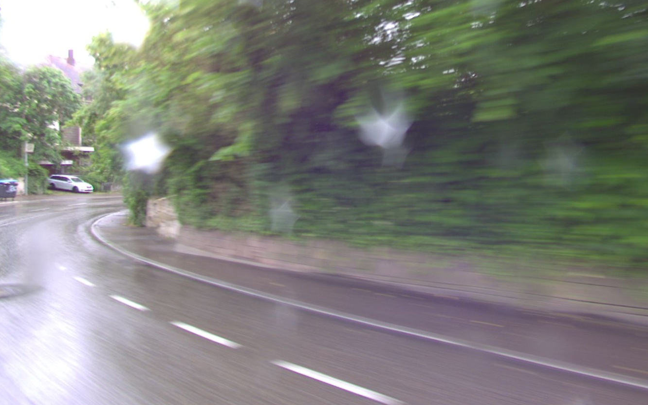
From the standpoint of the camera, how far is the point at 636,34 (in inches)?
175

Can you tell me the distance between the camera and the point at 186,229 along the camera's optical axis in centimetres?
1263

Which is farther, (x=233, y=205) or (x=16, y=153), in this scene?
(x=16, y=153)

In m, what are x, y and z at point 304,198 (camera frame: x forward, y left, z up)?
(8.53, 0.35, 0.08)

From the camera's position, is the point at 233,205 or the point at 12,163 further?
the point at 12,163

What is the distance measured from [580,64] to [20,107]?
4366cm

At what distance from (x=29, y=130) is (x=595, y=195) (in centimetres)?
4613

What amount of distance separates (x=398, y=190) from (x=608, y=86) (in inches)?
114

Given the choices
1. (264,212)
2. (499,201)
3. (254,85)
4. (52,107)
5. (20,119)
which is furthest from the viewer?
(52,107)

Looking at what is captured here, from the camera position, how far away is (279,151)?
1011 centimetres

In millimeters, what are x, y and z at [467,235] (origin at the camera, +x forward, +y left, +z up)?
(6462, -1910, -426)

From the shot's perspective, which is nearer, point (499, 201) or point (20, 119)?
point (499, 201)

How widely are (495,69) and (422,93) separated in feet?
2.86

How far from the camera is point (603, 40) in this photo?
445cm

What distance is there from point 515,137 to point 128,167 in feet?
44.7

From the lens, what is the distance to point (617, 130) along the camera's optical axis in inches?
200

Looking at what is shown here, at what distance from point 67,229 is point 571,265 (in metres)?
17.1

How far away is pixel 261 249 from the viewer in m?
9.63

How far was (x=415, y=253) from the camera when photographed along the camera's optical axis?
699 cm

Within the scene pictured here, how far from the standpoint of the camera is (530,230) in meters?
5.81

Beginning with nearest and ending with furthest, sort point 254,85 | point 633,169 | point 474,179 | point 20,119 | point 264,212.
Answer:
point 633,169 → point 474,179 → point 254,85 → point 264,212 → point 20,119

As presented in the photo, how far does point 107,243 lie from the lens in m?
13.8

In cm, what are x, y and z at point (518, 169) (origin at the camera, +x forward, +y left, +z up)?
(579, -233, 39)
